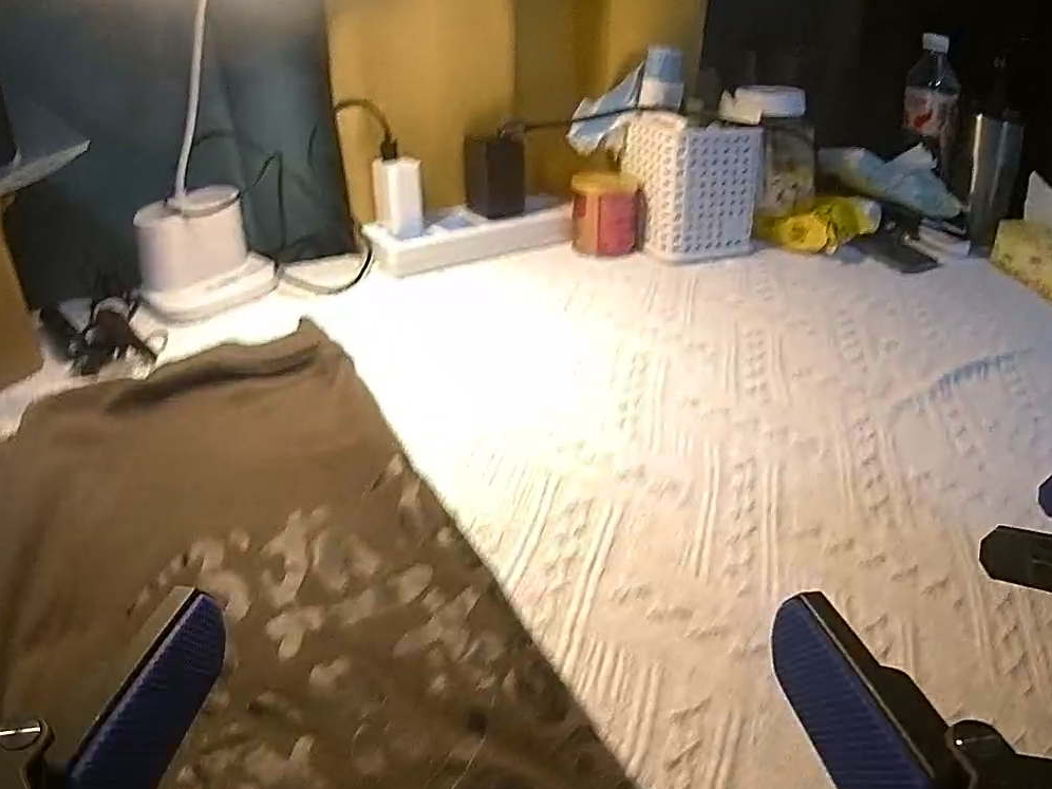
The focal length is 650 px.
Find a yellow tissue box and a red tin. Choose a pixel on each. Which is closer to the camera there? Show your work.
Yellow tissue box: at (1045, 262), depth ≈ 45.7 cm
Red tin: at (606, 214), depth ≈ 51.1 cm
Compare the depths: 45.7 < 51.1
Closer: yellow tissue box
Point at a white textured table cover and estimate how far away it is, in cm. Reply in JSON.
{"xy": [770, 452], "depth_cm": 31.6}
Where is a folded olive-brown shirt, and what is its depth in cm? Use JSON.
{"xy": [295, 642], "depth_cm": 20.9}
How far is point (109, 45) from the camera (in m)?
0.360
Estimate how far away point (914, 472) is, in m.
0.296
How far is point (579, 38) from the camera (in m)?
0.525
